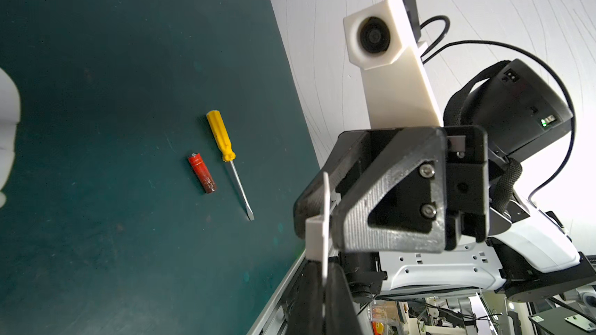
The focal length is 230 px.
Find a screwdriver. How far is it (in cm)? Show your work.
Position in the image: (213, 116)
Edge pixels: (211, 111), (253, 219)
Size in the image = sqrt((253 - 211)^2 + (219 - 111)^2) = 116 px
Actual size: about 15.6 cm
Depth = focal length * actual size / size in the image = 230 * 15.6 / 116 = 30.9 cm
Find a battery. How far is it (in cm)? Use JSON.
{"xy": [195, 159], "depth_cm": 27.2}
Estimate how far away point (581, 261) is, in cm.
33.0
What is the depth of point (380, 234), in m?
0.110
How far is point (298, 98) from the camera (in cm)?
65.8
